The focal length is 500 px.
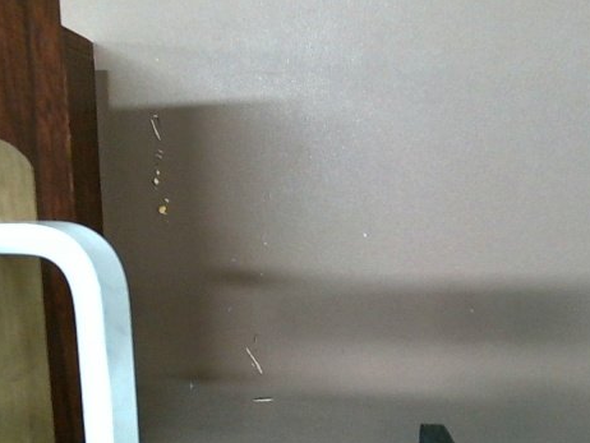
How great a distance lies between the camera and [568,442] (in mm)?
254

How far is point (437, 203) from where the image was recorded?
0.259 meters

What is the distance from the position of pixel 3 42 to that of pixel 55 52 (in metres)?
0.020

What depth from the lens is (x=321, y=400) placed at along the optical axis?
278 millimetres

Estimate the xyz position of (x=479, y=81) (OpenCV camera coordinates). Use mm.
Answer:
(93, -71, 251)

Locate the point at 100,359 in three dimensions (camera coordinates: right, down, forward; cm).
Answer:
(-4.6, 3.3, 11.5)

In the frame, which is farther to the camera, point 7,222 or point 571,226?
point 571,226

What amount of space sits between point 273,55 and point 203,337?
0.535 feet

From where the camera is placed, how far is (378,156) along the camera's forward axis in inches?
10.34

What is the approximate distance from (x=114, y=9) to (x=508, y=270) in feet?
0.846

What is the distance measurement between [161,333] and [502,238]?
0.655ft

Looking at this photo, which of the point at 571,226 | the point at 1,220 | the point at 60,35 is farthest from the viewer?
the point at 571,226

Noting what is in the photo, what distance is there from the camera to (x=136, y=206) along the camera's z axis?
11.39 inches

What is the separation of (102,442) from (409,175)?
194mm

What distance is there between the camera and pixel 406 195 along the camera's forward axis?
26.1 centimetres

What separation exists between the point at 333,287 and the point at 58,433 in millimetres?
155

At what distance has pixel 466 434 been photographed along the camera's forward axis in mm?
264

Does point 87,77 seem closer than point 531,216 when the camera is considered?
No

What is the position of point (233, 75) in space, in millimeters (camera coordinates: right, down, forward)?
(-33, -79, 274)

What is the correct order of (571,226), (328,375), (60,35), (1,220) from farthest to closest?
1. (328,375)
2. (571,226)
3. (60,35)
4. (1,220)

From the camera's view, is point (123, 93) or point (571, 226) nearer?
point (571, 226)

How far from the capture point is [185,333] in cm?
29.0

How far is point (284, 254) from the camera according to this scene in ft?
0.905
